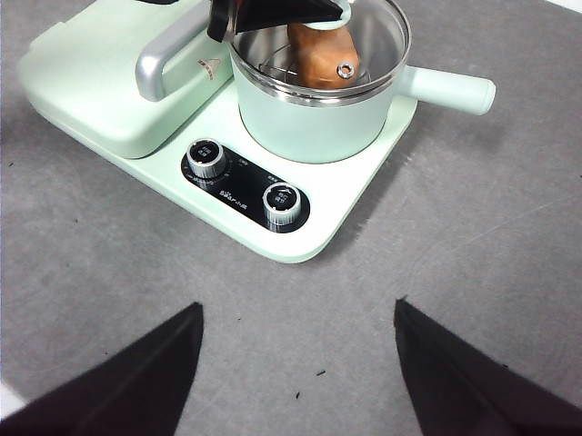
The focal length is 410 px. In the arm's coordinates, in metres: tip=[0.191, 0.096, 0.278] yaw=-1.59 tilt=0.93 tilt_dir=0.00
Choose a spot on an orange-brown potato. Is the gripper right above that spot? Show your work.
Orange-brown potato: pixel (314, 49)
Where the gripper would land: (301, 416)
Gap right in the image ≈ 0.009 m
Gap up in the image ≈ 0.265 m
Image right, in the arm's axes = (cos(yaw), sin(yaw)) = (cos(-1.59), sin(-1.59)) = (-0.019, -1.000)
Image up, in the arm's axes = (-sin(yaw), cos(yaw)) = (1.000, -0.019)
Move = gap right × image right + gap up × image up = 0.009 × (-0.019, -1.000) + 0.265 × (1.000, -0.019) = (0.265, -0.014) m
Target = tip + move = (0.191, 0.096) + (0.265, -0.014) = (0.456, 0.082) m
Length of the move = √(0.265² + (-0.014)²) = 0.265 m
Lined up (within 0.02 m)? 0.265 ≥ 0.02, so no
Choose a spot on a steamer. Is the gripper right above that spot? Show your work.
Steamer: pixel (317, 113)
Where the gripper would land: (301, 416)
Gap right in the image ≈ 0.011 m
Gap up in the image ≈ 0.207 m
Image right, in the arm's axes = (cos(yaw), sin(yaw)) = (cos(-1.59), sin(-1.59)) = (-0.019, -1.000)
Image up, in the arm's axes = (-sin(yaw), cos(yaw)) = (1.000, -0.019)
Move = gap right × image right + gap up × image up = 0.011 × (-0.019, -1.000) + 0.207 × (1.000, -0.019) = (0.207, -0.015) m
Target = tip + move = (0.191, 0.096) + (0.207, -0.015) = (0.398, 0.081) m
Length of the move = √(0.207² + (-0.015)²) = 0.208 m
Lined up (within 0.02 m)? 0.208 ≥ 0.02, so no
